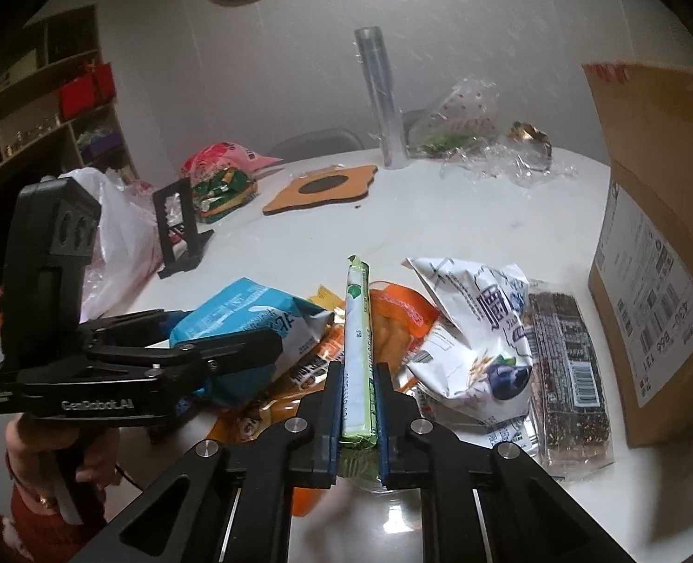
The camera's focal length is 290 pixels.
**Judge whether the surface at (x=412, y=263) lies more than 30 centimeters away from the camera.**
No

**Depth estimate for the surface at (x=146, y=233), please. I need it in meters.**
0.383 meters or so.

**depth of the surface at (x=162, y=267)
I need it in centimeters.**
42.4 centimeters or so.

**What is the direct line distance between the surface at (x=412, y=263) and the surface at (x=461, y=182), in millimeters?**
They're about 314 millimeters apart.

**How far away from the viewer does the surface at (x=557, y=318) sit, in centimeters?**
Looks like 15.3 centimeters.

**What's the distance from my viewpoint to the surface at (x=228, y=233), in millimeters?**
454 millimeters from the camera.

